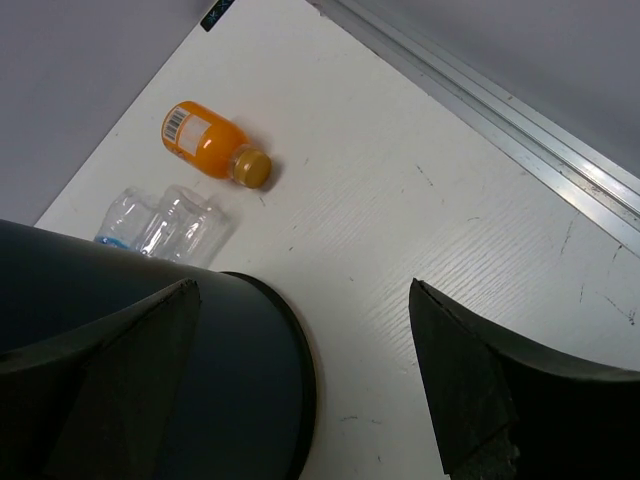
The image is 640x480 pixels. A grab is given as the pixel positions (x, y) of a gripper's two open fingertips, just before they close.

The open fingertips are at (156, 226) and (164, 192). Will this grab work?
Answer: No

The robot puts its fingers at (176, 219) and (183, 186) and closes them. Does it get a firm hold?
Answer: Yes

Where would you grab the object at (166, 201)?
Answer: [[177, 221], [184, 184]]

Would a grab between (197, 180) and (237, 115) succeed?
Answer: Yes

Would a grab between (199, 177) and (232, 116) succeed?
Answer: Yes

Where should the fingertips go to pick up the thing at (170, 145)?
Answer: [[197, 181], [237, 114]]

